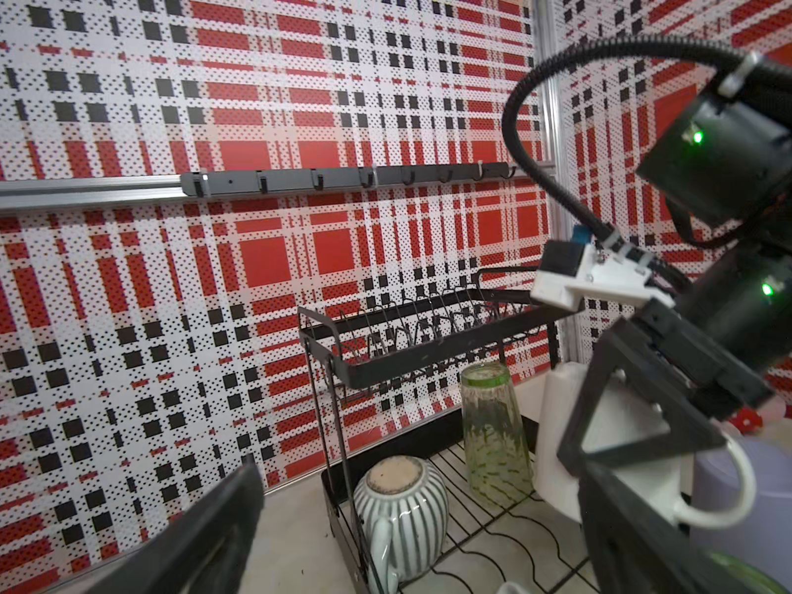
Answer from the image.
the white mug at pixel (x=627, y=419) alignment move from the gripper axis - right: 11.6 centimetres, down: 5.3 centimetres
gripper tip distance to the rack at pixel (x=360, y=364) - 14.9 centimetres
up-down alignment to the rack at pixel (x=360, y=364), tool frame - down: 6.2 centimetres
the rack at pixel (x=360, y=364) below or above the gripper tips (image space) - above
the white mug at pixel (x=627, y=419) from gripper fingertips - 14.7 centimetres
